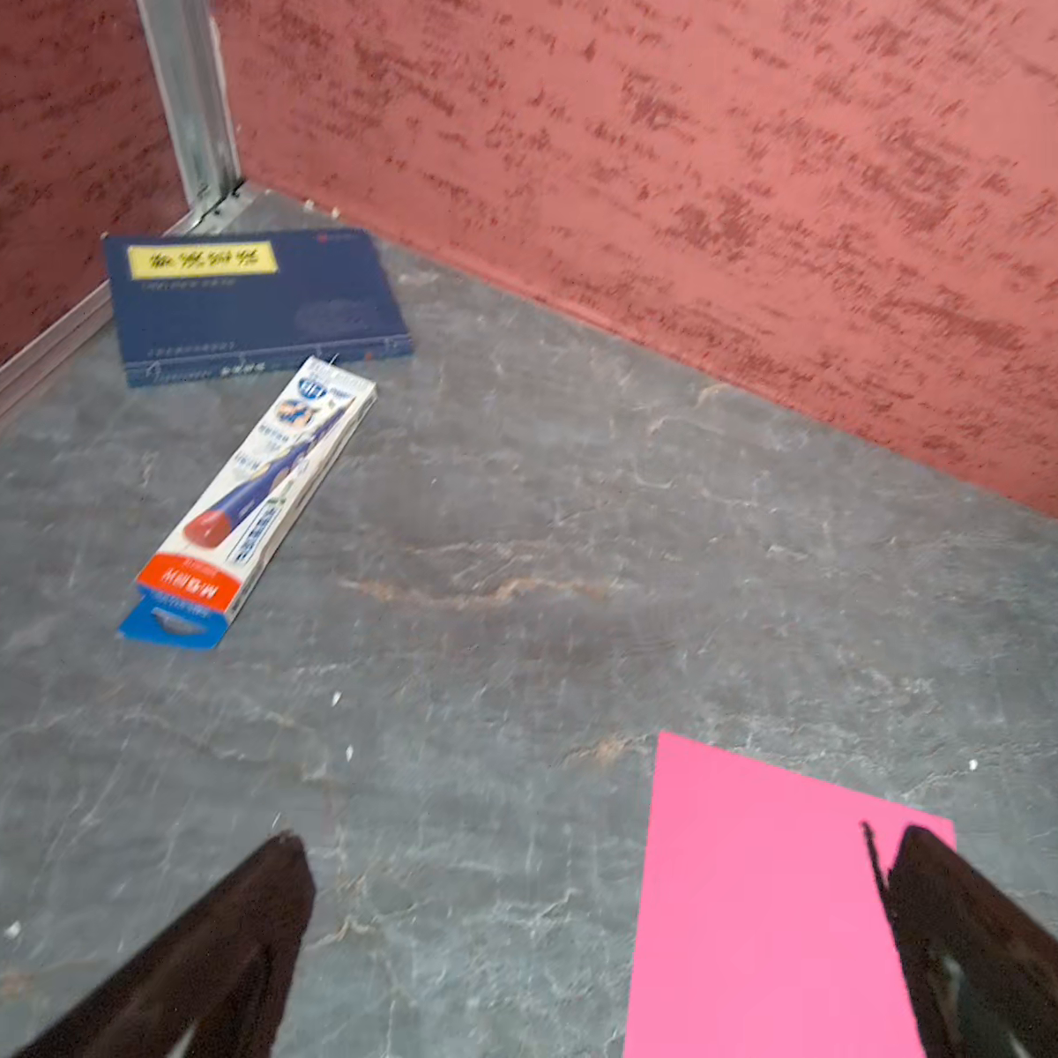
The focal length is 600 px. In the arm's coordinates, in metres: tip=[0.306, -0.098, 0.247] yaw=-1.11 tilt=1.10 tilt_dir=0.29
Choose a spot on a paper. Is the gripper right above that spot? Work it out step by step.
Paper: pixel (765, 957)
Spot straight below the gripper: (445, 927)
Gap right in the picture ~ 0.171 m
Gap up in the picture ~ -0.011 m
Picture right, in the arm's axes = (cos(yaw), sin(yaw)) = (cos(-1.11), sin(-1.11)) = (0.445, -0.896)
Picture up, in the arm's axes = (-sin(yaw), cos(yaw)) = (0.896, 0.445)
Move = gap right * picture right + gap up * picture up = 0.171 * (0.445, -0.896) + (-0.011) * (0.896, 0.445) = (0.066, -0.158) m
Target = tip + move = (0.306, -0.098) + (0.066, -0.158) = (0.372, -0.256) m
Length of the move = sqrt(0.066**2 + (-0.158)**2) = 0.171 m
Lined up (within 0.02 m)? 0.171 >= 0.02, so no
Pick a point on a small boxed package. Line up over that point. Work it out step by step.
Small boxed package: pixel (195, 582)
Spot straight below the gripper: (445, 927)
Gap right in the picture ~ -0.152 m
Gap up in the picture ~ 0.145 m
Picture right, in the arm's axes = (cos(yaw), sin(yaw)) = (cos(-1.11), sin(-1.11)) = (0.445, -0.896)
Picture up, in the arm's axes = (-sin(yaw), cos(yaw)) = (0.896, 0.445)
Move = gap right * picture right + gap up * picture up = -0.152 * (0.445, -0.896) + 0.145 * (0.896, 0.445) = (0.062, 0.201) m
Target = tip + move = (0.306, -0.098) + (0.062, 0.201) = (0.368, 0.103) m
Length of the move = sqrt(0.062**2 + 0.201**2) = 0.210 m
Lined up already (within 0.02 m)? 0.210 >= 0.02, so no
